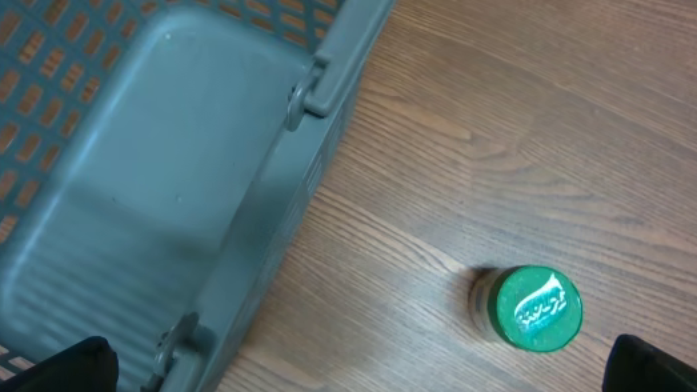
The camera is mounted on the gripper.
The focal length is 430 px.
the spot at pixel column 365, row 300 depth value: 41 cm
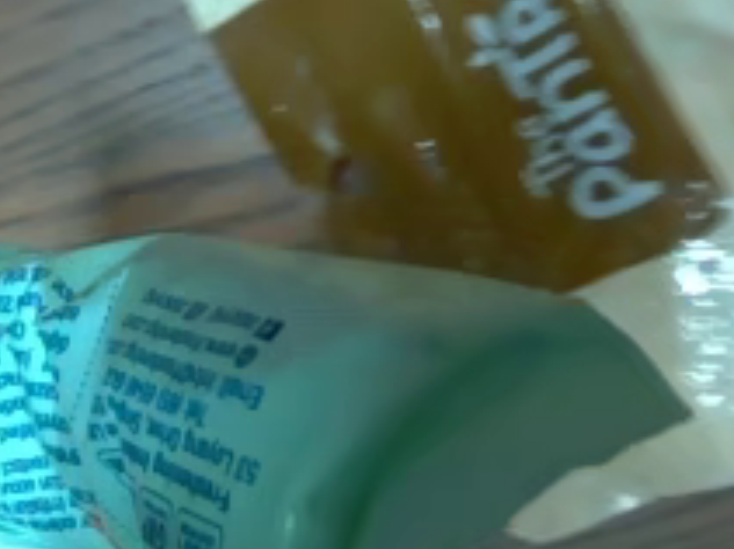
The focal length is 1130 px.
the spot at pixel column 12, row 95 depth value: 21 cm
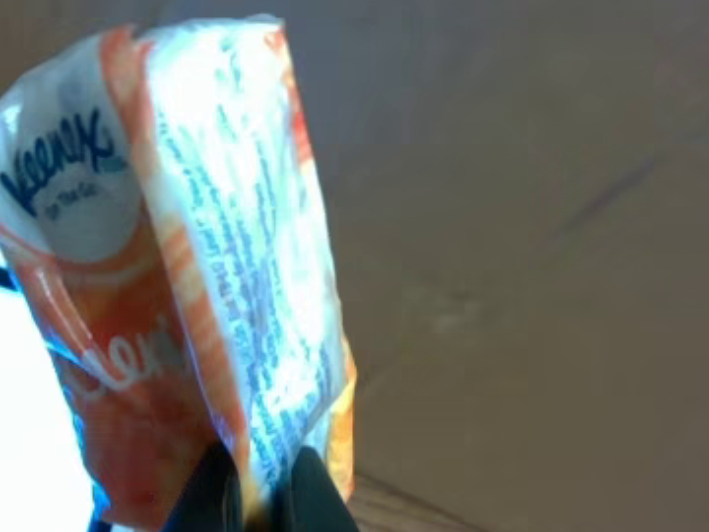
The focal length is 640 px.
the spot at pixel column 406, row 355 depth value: 26 cm
